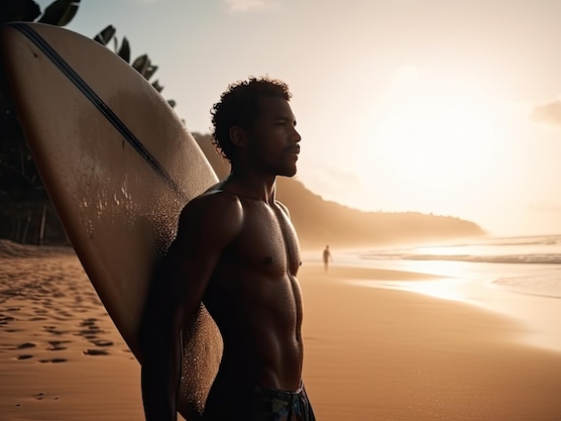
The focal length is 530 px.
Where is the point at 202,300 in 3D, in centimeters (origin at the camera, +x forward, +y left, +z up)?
(152, 22, -26)

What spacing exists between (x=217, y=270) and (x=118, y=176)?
389 millimetres

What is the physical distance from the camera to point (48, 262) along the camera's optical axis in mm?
16519

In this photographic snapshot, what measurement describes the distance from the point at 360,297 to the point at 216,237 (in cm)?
1131

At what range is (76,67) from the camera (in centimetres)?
144

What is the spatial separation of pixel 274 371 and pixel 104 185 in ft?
2.22

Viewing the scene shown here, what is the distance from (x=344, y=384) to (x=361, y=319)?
13.9ft

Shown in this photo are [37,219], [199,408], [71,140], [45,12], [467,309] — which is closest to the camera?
[71,140]

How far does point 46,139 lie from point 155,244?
41 centimetres

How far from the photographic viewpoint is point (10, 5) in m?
12.7

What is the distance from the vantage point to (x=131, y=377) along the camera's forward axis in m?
3.98

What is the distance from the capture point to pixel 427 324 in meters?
7.98

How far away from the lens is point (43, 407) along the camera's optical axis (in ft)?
10.4

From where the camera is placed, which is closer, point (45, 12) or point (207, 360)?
point (207, 360)

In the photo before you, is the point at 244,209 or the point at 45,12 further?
the point at 45,12

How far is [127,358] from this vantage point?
449cm

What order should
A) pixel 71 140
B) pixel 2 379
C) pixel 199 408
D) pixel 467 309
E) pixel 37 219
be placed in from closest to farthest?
pixel 71 140 → pixel 199 408 → pixel 2 379 → pixel 467 309 → pixel 37 219

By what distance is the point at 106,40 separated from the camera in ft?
49.3

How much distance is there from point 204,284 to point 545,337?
23.0 ft

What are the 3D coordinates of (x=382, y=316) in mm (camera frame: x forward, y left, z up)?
(8874, -1695, -1755)

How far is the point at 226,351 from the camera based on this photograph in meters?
1.45

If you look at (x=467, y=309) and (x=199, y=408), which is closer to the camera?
(x=199, y=408)

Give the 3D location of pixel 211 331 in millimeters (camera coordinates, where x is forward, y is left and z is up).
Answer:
(1706, 222, -388)
